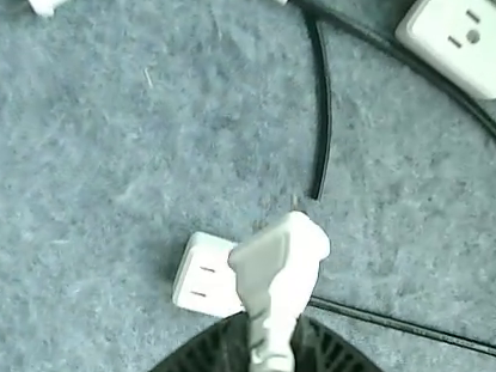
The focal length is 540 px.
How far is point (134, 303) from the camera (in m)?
0.242
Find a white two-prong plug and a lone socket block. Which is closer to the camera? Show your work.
White two-prong plug: at (281, 256), depth ≈ 11.6 cm
Lone socket block: at (197, 281), depth ≈ 22.2 cm
Compare the depths: 11.6 < 22.2
Closer: white two-prong plug
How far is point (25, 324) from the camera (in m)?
0.237
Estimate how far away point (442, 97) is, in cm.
23.7
